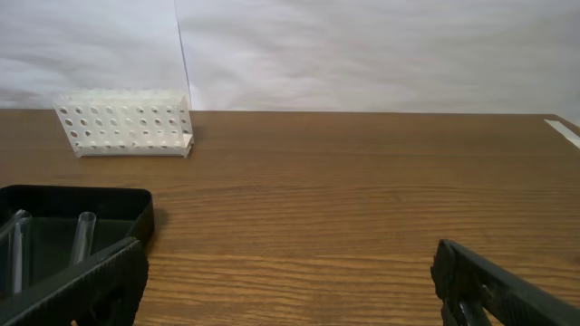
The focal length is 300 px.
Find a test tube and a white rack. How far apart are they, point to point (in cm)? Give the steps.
Test tube: pixel (87, 217), depth ~ 34.5 cm
White rack: pixel (120, 121), depth ~ 44.9 cm
Gap across the image ~ 13.0 cm
Depth gap = 44.9 - 34.5 = 10.4 cm
Straight-line distance = sqrt(gap across the image**2 + depth gap**2) = sqrt(13.0**2 + 10.4**2) = 16.6 cm
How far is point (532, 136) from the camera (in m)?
0.542
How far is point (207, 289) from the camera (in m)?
0.277
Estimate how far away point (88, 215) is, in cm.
34.7
